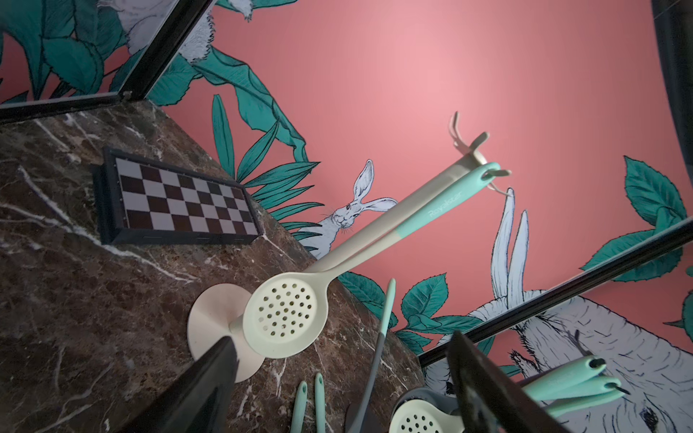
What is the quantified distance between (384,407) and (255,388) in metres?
0.38

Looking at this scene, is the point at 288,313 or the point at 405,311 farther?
the point at 405,311

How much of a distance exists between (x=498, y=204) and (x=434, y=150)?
264mm

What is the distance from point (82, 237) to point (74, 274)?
4.7cm

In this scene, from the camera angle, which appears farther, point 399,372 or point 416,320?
point 416,320

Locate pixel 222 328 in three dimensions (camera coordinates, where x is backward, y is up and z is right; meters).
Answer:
(-0.361, -0.165, -0.175)

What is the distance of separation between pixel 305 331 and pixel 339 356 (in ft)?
0.97

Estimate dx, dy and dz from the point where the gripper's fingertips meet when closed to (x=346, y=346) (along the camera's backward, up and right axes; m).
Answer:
(-0.498, -0.262, 0.014)

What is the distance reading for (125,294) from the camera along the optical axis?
0.29 m

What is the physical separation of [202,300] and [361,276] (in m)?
0.53

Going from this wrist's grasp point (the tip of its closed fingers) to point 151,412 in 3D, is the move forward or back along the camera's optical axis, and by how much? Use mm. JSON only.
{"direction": "back", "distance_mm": 35}

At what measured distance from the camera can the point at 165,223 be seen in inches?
13.50

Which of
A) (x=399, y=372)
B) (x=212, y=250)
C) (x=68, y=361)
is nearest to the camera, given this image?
(x=68, y=361)

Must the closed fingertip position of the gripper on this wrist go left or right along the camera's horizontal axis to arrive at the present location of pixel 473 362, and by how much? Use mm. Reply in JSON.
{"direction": "right", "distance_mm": 43}

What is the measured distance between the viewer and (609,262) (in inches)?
30.55

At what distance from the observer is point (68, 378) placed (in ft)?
0.73

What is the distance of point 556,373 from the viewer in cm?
33.0

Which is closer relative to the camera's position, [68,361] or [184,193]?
[68,361]

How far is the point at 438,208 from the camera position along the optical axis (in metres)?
0.24

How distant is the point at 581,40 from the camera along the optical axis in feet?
1.73

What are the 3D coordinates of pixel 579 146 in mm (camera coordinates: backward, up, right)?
(-636, 156, 628)

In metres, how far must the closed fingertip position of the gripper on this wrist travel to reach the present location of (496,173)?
0.20

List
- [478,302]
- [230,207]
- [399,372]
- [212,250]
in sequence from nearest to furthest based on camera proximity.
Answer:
[212,250] → [230,207] → [399,372] → [478,302]

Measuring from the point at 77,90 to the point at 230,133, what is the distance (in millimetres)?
254

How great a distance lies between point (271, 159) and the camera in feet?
2.03

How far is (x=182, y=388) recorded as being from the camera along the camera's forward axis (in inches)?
2.66

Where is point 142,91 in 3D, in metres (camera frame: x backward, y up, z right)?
(-0.520, 0.237, -0.424)
